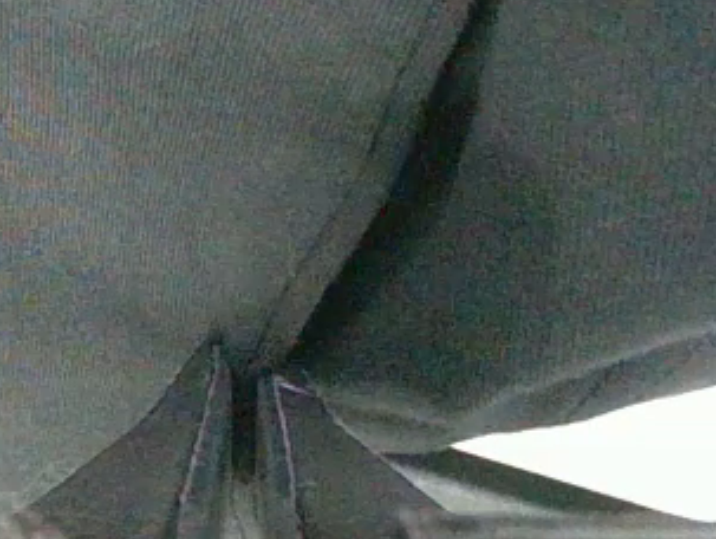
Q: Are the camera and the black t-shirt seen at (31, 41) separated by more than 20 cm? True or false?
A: False
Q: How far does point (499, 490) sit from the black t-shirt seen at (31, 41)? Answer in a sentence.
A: I'd say 10.7 cm.
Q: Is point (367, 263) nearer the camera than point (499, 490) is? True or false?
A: True
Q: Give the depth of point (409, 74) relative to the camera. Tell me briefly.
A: 11.5 cm.
